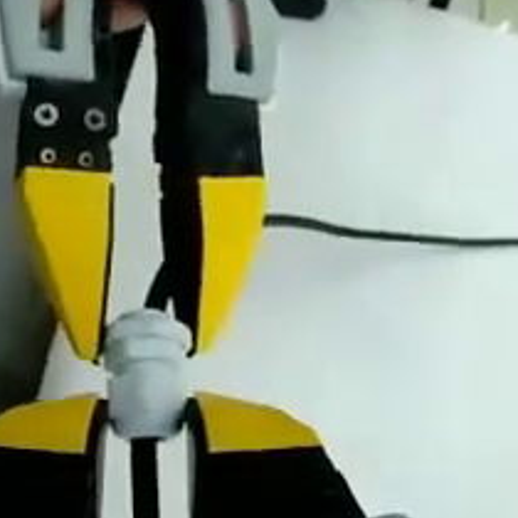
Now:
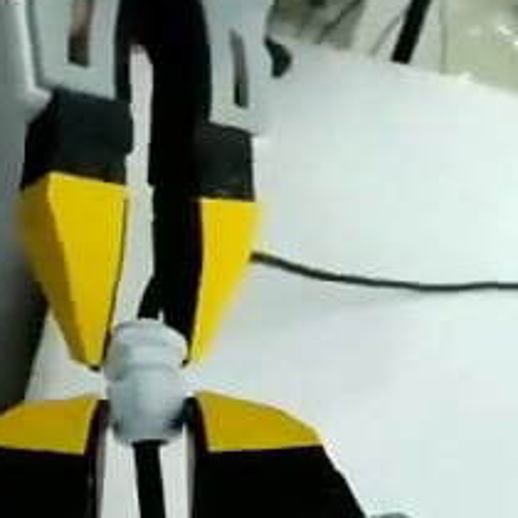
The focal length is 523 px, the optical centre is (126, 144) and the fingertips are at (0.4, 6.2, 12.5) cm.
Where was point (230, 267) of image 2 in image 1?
[239, 245]
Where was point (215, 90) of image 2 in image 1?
[213, 57]
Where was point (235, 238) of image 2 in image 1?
[242, 215]
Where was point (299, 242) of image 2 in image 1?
[327, 198]
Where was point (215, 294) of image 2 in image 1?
[223, 276]
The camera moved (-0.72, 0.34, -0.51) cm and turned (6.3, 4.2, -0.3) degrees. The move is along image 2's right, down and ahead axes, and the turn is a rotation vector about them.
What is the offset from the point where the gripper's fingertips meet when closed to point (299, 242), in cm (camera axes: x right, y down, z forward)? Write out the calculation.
Match in image 1: (327, 198)
Lens distortion: too large to triangulate
Depth by eye ~ 35.7 cm
Right of the camera ~ 12.5 cm
Down from the camera ~ 7.1 cm
From the fingertips = (right, down, depth) - fingertips = (12.5, 7.1, 35.7) - (0.4, 6.2, 12.5) = (12.1, 0.9, 23.2) cm
If I closed now, would that point be between the fingertips? no
